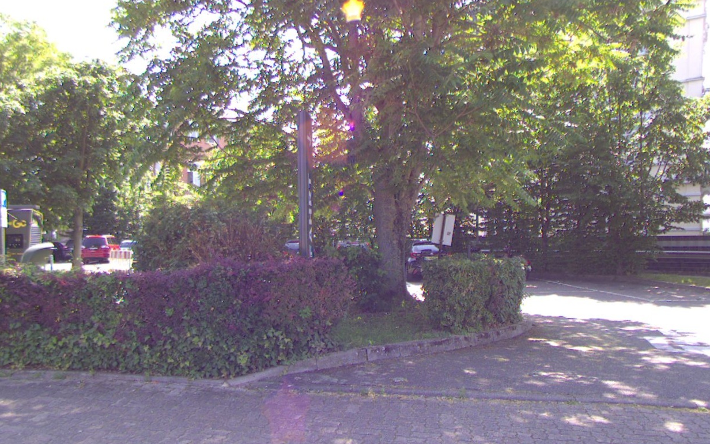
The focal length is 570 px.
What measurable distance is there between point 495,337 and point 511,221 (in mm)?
15651

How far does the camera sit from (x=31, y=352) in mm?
5722

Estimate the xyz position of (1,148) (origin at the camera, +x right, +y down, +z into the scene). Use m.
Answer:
(-14.05, -2.79, 22.12)

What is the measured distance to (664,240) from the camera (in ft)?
76.0

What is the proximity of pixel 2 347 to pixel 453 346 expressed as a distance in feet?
16.7

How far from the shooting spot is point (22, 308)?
5855 mm

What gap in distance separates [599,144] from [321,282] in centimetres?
1629

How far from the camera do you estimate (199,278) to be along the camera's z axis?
548 centimetres

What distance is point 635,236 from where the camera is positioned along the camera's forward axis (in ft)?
63.8

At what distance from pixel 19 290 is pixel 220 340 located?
221 centimetres

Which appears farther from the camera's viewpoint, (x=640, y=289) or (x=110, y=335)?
(x=640, y=289)

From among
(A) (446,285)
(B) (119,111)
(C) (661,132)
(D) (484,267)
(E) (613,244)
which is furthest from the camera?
(E) (613,244)

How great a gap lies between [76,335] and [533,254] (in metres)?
19.5

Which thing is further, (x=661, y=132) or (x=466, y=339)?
(x=661, y=132)

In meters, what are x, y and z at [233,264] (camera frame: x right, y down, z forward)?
(-1.20, 0.41, 5.55)

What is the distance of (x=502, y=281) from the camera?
8.95 metres

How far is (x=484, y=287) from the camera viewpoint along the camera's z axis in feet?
28.2

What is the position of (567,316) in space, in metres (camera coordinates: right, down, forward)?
(3.88, 1.68, 10.47)

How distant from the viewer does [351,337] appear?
6879 mm

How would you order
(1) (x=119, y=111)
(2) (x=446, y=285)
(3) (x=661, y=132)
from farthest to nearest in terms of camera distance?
1. (3) (x=661, y=132)
2. (1) (x=119, y=111)
3. (2) (x=446, y=285)

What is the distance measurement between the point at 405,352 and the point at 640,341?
11.4 ft

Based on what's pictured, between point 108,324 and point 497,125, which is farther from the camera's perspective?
point 497,125

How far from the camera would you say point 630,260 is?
2025 centimetres
